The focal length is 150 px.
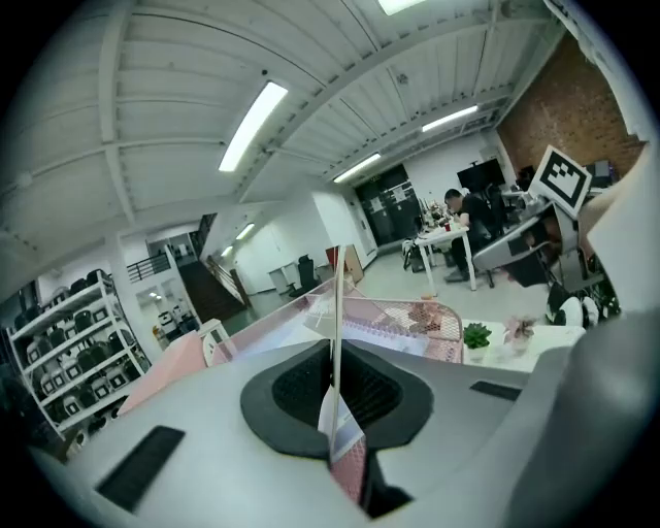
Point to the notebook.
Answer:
(384, 337)

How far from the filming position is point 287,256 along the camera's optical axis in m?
4.25

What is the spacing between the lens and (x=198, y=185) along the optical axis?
188.3 cm

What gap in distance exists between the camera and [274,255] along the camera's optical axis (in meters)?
4.49

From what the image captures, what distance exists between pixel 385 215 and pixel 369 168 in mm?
1570

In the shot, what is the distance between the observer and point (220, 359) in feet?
0.72

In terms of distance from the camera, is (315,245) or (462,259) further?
(315,245)

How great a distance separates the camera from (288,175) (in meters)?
3.01

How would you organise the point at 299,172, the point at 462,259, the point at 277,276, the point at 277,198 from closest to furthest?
the point at 462,259 → the point at 299,172 → the point at 277,198 → the point at 277,276

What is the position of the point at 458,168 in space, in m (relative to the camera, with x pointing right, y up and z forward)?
(3.500, 2.627, 3.166)

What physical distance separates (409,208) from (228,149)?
4.82 metres

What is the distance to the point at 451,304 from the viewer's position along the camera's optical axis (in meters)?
1.48

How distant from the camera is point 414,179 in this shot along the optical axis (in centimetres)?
396.8

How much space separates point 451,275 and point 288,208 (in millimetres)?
3676

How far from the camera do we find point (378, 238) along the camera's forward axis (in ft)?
17.34

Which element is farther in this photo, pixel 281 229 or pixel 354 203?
pixel 354 203

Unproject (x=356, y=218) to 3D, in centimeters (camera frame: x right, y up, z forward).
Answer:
(79.1, 143.7, 472.6)

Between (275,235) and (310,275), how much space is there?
5.847 ft
